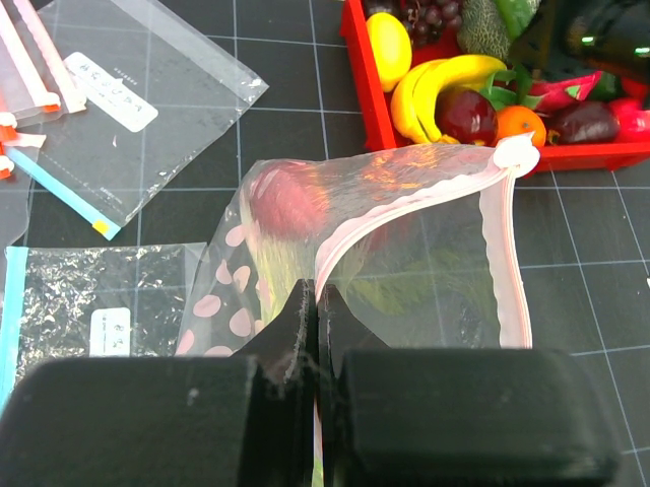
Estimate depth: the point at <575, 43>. about 343 mm
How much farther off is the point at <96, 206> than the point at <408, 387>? about 370 mm
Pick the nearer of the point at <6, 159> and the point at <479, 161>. the point at <479, 161>
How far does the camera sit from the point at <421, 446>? about 30 mm
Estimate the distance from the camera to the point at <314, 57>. about 523 mm
